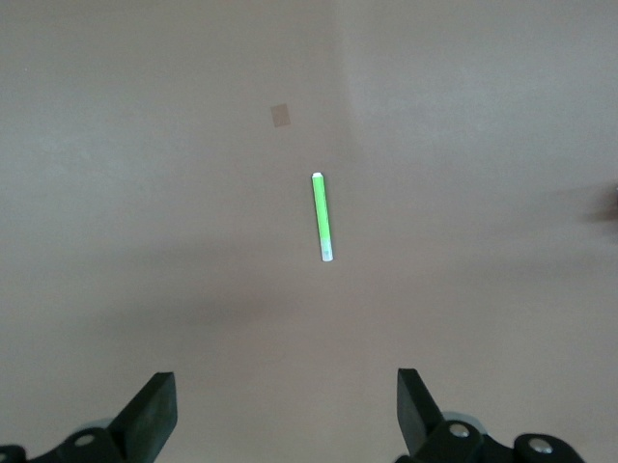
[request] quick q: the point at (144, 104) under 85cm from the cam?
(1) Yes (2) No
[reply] 1
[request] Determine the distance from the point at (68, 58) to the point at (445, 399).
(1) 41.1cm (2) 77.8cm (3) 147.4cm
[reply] 2
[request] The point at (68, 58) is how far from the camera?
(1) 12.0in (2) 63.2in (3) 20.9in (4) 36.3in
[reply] 3
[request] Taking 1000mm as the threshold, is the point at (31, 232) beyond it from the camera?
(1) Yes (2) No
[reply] 2
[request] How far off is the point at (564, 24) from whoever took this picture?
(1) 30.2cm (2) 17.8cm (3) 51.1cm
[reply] 3
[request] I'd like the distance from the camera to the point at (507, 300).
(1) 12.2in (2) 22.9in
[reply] 2
